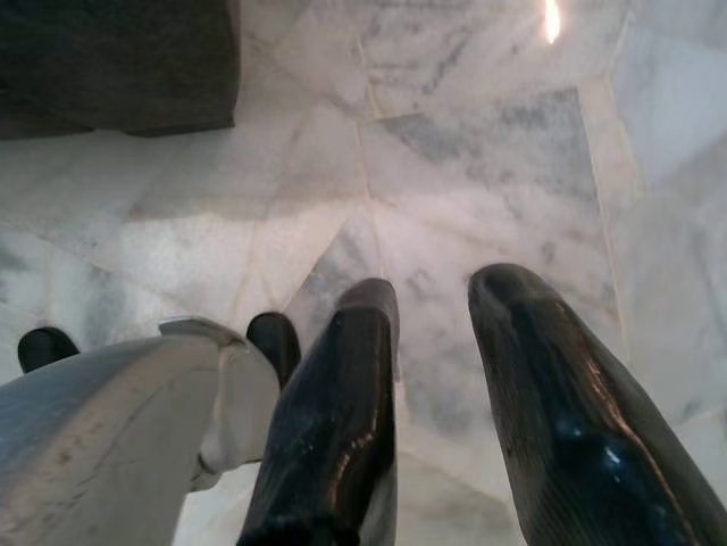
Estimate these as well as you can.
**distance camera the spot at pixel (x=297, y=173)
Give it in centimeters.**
62.6 cm

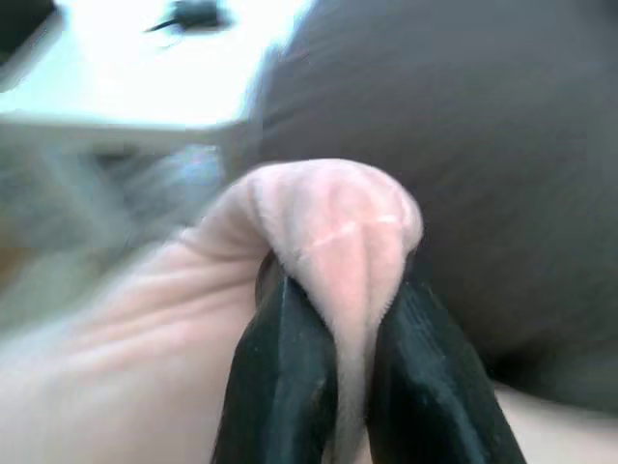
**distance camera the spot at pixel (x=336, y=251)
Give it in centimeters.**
6.7 cm

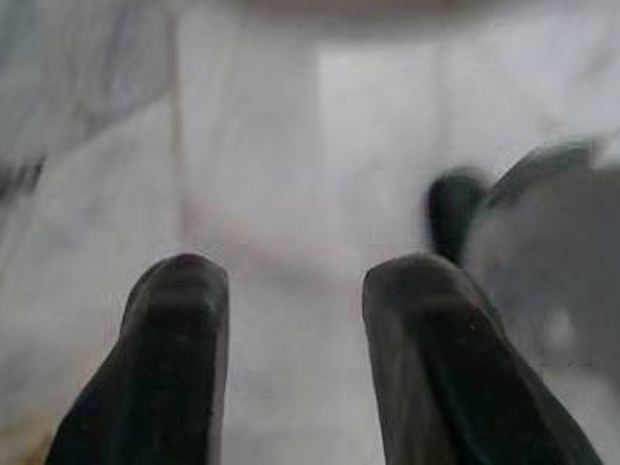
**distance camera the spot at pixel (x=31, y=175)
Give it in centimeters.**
65.4 cm

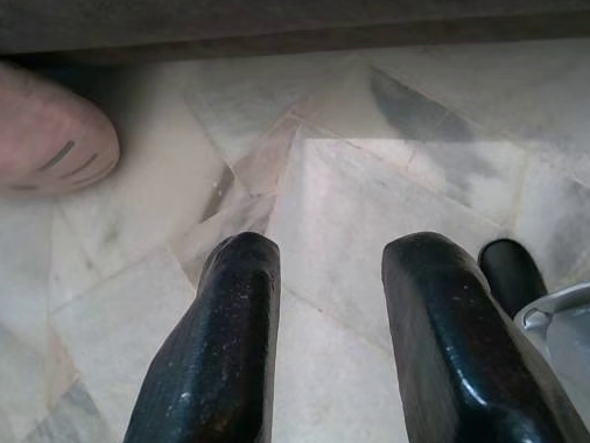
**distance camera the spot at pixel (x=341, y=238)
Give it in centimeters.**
68.1 cm

